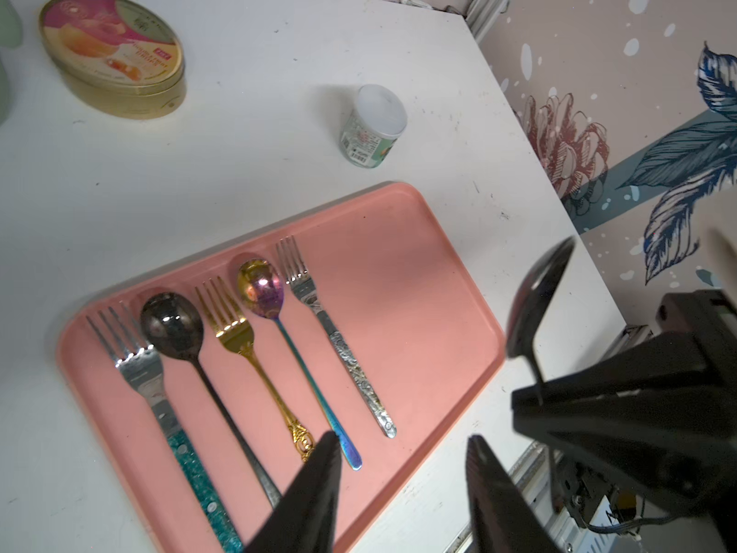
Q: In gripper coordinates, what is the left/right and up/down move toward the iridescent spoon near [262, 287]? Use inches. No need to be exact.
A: 5 in to the left, then 2 in down
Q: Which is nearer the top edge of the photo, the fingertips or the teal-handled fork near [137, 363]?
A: the teal-handled fork near [137, 363]
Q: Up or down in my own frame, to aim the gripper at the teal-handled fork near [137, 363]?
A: down
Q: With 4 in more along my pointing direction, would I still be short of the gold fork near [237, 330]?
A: yep
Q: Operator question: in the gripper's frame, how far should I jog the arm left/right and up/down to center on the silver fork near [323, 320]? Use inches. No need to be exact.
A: 3 in to the left, then 4 in down
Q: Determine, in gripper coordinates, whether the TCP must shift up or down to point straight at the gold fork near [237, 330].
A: down
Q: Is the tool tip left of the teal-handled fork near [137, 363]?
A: nope
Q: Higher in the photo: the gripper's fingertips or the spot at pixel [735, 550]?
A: the gripper's fingertips
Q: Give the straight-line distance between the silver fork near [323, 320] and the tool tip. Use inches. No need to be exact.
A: 10 in
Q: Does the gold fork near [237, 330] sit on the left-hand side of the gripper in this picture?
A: yep
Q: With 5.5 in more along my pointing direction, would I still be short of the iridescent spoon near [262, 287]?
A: yep
